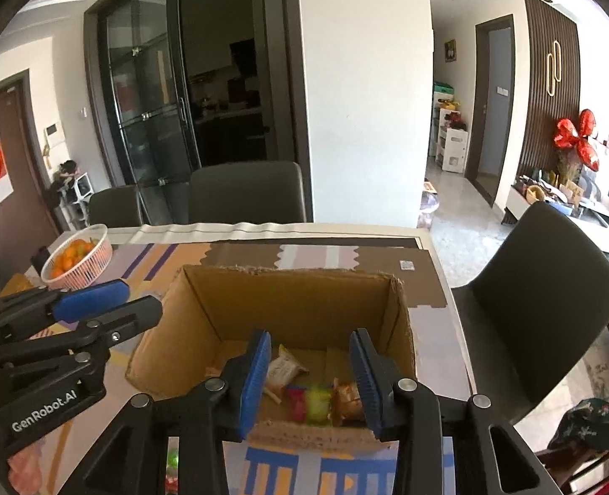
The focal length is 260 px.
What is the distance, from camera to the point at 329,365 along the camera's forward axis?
0.30 meters

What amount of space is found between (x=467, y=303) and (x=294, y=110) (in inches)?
43.27

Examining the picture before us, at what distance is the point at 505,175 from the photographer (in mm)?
1829

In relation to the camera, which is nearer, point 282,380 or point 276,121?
point 282,380

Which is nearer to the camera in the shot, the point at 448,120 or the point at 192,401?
the point at 192,401

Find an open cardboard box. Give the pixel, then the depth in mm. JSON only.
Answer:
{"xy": [290, 273], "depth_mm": 252}

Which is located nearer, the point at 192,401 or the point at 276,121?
the point at 192,401

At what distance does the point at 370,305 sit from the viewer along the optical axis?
26.0cm

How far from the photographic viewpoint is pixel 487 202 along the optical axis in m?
2.28

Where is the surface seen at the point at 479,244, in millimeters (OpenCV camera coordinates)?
(1359, -43, 1686)

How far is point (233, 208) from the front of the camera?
2.399 ft

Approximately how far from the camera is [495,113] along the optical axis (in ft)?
7.22

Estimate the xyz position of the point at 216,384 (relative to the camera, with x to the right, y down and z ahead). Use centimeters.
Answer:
(-2.9, 4.3, 7.1)

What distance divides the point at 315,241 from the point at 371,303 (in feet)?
1.02

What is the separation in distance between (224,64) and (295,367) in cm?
376.4

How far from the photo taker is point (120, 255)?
0.58 metres

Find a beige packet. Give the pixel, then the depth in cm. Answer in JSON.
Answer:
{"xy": [283, 370], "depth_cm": 28.5}

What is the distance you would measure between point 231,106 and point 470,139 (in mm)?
3214

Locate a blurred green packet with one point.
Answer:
[317, 401]

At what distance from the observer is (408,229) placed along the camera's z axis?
1.875ft
